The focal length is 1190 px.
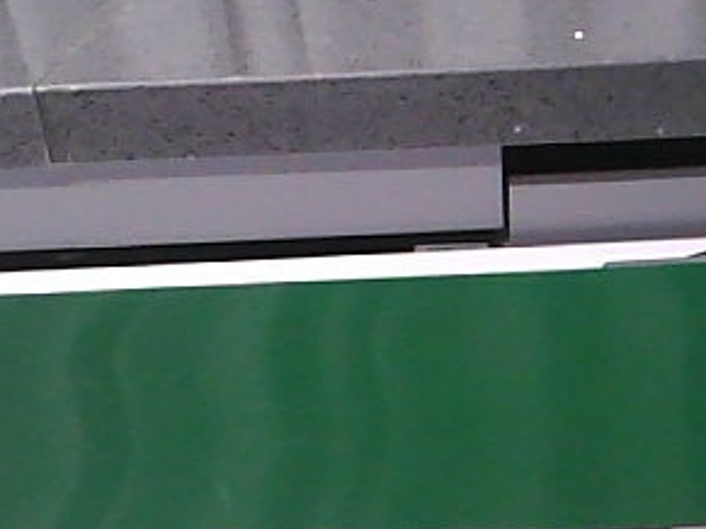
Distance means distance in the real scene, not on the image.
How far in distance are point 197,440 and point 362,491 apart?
0.057 m

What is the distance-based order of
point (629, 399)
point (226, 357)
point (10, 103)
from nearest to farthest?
point (629, 399)
point (226, 357)
point (10, 103)

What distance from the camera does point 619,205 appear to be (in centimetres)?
60.8

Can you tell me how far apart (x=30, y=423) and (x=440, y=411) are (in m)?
0.122

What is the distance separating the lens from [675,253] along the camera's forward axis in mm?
589

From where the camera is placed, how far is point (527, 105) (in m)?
0.573

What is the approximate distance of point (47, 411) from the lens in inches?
14.45

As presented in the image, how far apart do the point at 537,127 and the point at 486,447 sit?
281 millimetres

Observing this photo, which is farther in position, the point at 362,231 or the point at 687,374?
the point at 362,231

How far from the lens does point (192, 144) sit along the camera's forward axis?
23.55 inches

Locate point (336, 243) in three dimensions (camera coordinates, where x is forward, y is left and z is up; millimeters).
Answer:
(632, 9, 11)

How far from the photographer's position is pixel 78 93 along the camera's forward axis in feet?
1.939

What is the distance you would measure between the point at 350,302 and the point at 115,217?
25.0cm

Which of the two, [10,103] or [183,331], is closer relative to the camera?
[183,331]

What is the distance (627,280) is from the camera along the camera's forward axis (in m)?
0.413

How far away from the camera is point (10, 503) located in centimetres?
32.5

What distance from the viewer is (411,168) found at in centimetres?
60.4

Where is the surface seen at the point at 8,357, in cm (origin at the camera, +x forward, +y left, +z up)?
(40.2, 11.2, -3.1)

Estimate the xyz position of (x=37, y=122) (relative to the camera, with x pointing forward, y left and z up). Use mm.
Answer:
(599, 151, 68)

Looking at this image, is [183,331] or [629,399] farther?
[183,331]

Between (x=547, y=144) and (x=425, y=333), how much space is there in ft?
0.817

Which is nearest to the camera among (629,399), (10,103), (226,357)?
(629,399)
